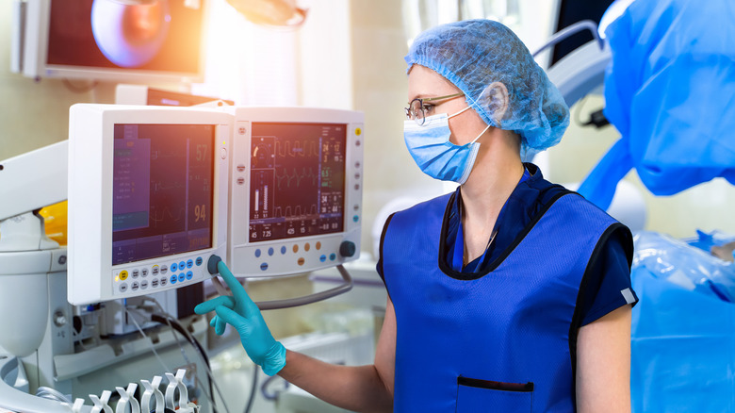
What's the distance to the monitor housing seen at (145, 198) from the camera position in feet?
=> Roughly 4.7 feet.
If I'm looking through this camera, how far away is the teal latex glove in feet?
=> Roughly 4.7 feet.
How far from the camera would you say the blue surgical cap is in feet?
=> Roughly 4.9 feet.
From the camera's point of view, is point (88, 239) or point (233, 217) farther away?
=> Point (233, 217).
